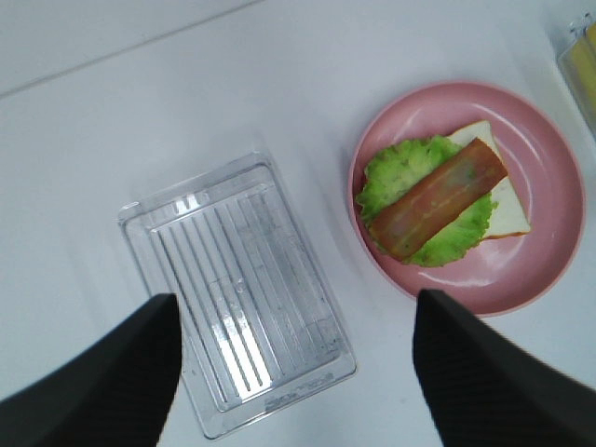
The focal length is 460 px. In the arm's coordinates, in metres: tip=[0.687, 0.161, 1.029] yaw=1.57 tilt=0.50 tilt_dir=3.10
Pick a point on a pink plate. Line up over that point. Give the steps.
Pink plate: at (504, 274)
Where the gripper would land: (282, 283)
Offset right in the image ≈ 0.202 m
Offset up in the image ≈ 0.011 m
Image right, in the arm's axes = (cos(yaw), sin(yaw)) = (cos(1.57), sin(1.57)) = (0.001, 1.000)
Image up, in the arm's axes = (-sin(yaw), cos(yaw)) = (-1.000, 0.001)
Move = offset right · image right + offset up · image up = 0.202 · (0.001, 1.000) + 0.011 · (-1.000, 0.001) = (-0.011, 0.202) m
New position = tip + move = (0.687, 0.161) + (-0.011, 0.202) = (0.676, 0.363) m
Length of the move = √((-0.011)² + 0.202²) = 0.202 m
Lined up already (within 0.02 m)? 0.202 ≥ 0.02, so no
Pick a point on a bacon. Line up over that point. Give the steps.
Bacon: at (438, 199)
Where the gripper would land: (282, 283)
Offset right in the image ≈ 0.132 m
Offset up in the image ≈ 0.074 m
Image right, in the arm's axes = (cos(yaw), sin(yaw)) = (cos(1.57), sin(1.57)) = (0.001, 1.000)
Image up, in the arm's axes = (-sin(yaw), cos(yaw)) = (-1.000, 0.001)
Move = offset right · image right + offset up · image up = 0.132 · (0.001, 1.000) + 0.074 · (-1.000, 0.001) = (-0.074, 0.132) m
New position = tip + move = (0.687, 0.161) + (-0.074, 0.132) = (0.613, 0.293) m
Length of the move = √((-0.074)² + 0.132²) = 0.151 m
Lined up already (within 0.02 m)? 0.151 ≥ 0.02, so no
